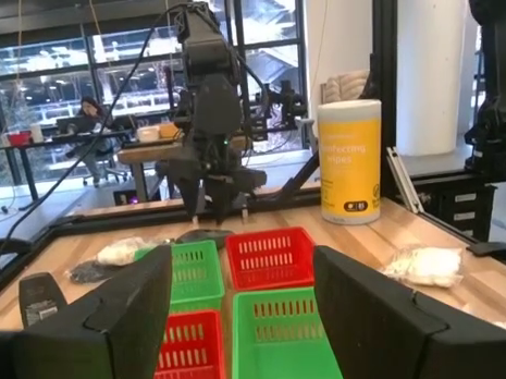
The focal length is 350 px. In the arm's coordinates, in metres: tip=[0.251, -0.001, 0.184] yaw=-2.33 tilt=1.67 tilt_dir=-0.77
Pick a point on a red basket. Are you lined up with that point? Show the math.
Red basket: pixel (270, 255)
Spot straight below the gripper: below the image
Error right in the image ≈ 0.049 m
Error up in the image ≈ 0.386 m
Image right, in the arm's axes = (cos(yaw), sin(yaw)) = (cos(-2.33), sin(-2.33)) = (-0.688, -0.725)
Image up, in the arm's axes = (-sin(yaw), cos(yaw)) = (0.725, -0.688)
Move = error right × image right + error up × image up = 0.049 × (-0.688, -0.725) + 0.386 × (0.725, -0.688) = (0.246, -0.301) m
Target = tip + move = (0.251, -0.001) + (0.246, -0.301) = (0.497, -0.302) m
Distance to move = √(0.246² + (-0.301)²) = 0.389 m
Lined up (within 0.02 m)? 0.389 ≥ 0.02, so no
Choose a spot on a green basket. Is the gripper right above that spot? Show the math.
Green basket: pixel (197, 277)
Spot straight below the gripper: below the image
Error right in the image ≈ -0.060 m
Error up in the image ≈ 0.358 m
Image right, in the arm's axes = (cos(yaw), sin(yaw)) = (cos(-2.33), sin(-2.33)) = (-0.688, -0.725)
Image up, in the arm's axes = (-sin(yaw), cos(yaw)) = (0.725, -0.688)
Move = error right × image right + error up × image up = -0.060 × (-0.688, -0.725) + 0.358 × (0.725, -0.688) = (0.301, -0.203) m
Target = tip + move = (0.251, -0.001) + (0.301, -0.203) = (0.552, -0.204) m
Distance to move = √(0.301² + (-0.203)²) = 0.363 m
Lined up (within 0.02 m)? 0.363 ≥ 0.02, so no
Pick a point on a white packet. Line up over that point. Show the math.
White packet: pixel (424, 266)
Spot straight below the gripper: below the image
Error right in the image ≈ 0.241 m
Error up in the image ≈ 0.320 m
Image right, in the arm's axes = (cos(yaw), sin(yaw)) = (cos(-2.33), sin(-2.33)) = (-0.688, -0.725)
Image up, in the arm's axes = (-sin(yaw), cos(yaw)) = (0.725, -0.688)
Move = error right × image right + error up × image up = 0.241 × (-0.688, -0.725) + 0.320 × (0.725, -0.688) = (0.066, -0.395) m
Target = tip + move = (0.251, -0.001) + (0.066, -0.395) = (0.317, -0.396) m
Distance to move = √(0.066² + (-0.395)²) = 0.400 m
Lined up before the move (within 0.02 m)? 0.400 ≥ 0.02, so no
